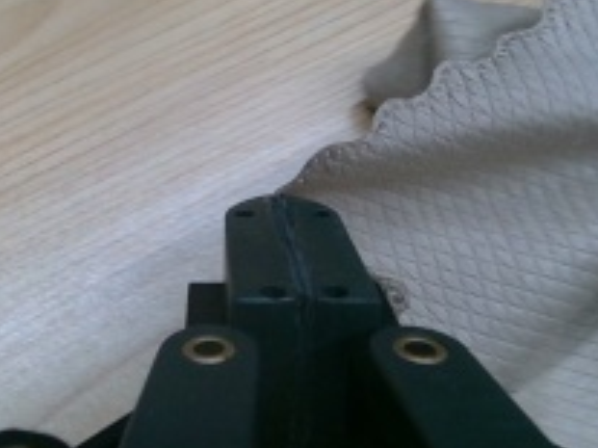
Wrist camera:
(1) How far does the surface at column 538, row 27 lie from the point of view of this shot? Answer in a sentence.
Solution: Along the camera's viewing axis, the surface at column 538, row 27 is 118 mm out.
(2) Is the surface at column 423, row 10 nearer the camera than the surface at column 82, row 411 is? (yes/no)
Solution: No
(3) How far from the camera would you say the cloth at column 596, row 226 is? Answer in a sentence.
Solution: From the look of it, the cloth at column 596, row 226 is 125 mm from the camera.
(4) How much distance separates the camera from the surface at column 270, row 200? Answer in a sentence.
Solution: The scene depth at the surface at column 270, row 200 is 116 mm.
